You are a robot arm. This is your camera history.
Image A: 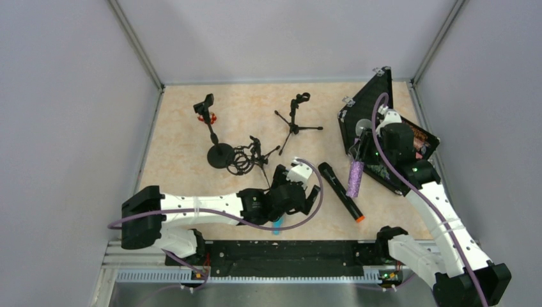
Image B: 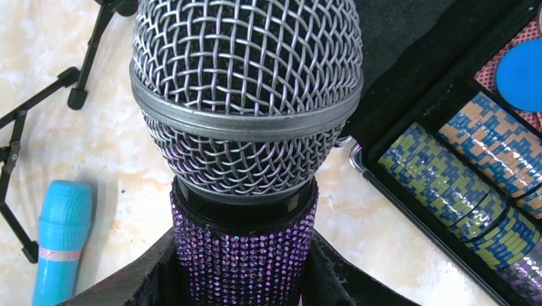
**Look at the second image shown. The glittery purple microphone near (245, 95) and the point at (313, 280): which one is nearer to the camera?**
the glittery purple microphone near (245, 95)

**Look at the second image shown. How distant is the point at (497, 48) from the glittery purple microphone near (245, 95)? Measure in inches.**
11.0in

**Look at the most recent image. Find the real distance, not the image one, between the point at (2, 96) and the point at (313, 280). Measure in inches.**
17.8in

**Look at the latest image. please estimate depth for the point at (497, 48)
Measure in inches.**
11.2in

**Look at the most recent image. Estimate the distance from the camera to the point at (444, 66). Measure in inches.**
11.0in

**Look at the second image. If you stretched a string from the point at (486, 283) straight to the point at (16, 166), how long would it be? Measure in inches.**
17.6in

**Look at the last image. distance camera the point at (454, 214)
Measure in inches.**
10.3in

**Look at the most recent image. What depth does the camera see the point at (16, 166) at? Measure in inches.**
16.1in

